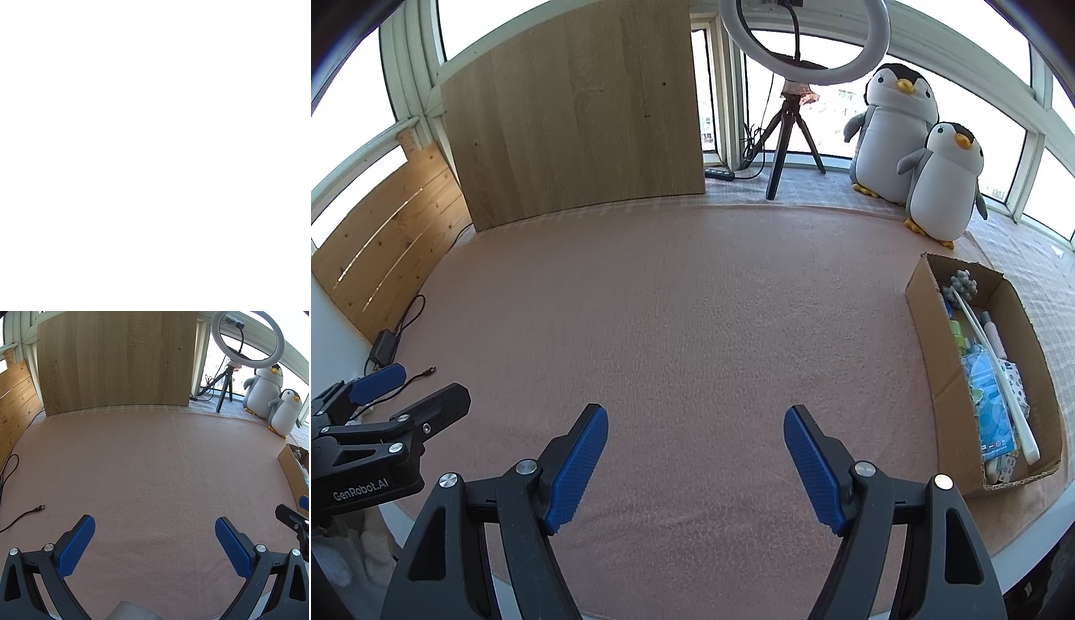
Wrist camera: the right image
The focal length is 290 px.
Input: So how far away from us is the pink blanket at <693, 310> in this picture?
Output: Approximately 31.6cm
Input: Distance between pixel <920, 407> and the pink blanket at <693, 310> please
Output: Approximately 25.8cm
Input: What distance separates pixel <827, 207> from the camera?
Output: Approximately 42.2cm
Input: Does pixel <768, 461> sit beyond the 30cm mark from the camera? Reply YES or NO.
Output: NO
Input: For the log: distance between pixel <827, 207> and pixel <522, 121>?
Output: Approximately 58.1cm
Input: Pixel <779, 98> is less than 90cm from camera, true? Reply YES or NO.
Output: YES
